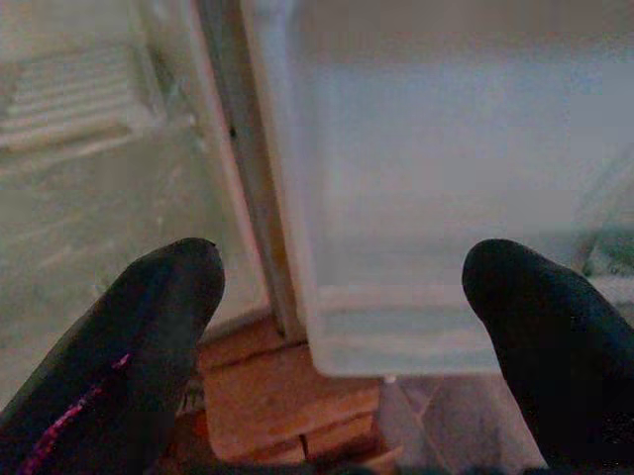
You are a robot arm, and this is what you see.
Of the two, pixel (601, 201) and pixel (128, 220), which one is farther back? Pixel (128, 220).
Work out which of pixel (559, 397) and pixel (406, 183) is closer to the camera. Pixel (559, 397).
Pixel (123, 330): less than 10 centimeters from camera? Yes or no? Yes.
